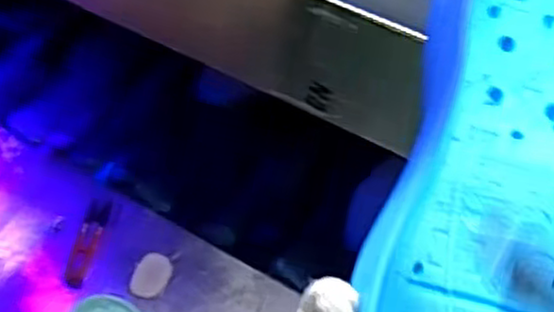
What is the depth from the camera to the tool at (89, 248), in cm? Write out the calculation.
Opposite edges: (104, 200), (69, 287)
Physical size across the line of sight ≈ 9.6 cm
Size in pixels = √((104 - 69)² + (287 - 200)²) = 94 px
Focal length ≈ 740 px
Distance from the camera = focal length × physical size / size in pixels = 740 × 9.6 / 94 = 75.6 cm
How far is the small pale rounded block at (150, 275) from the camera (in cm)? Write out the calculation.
Opposite edges: (162, 254), (140, 298)
Physical size across the line of sight ≈ 4.8 cm
Size in pixels = √((162 - 140)² + (298 - 254)²) = 49 px
Distance from the camera = focal length × physical size / size in pixels = 740 × 4.8 / 49 = 72.5 cm
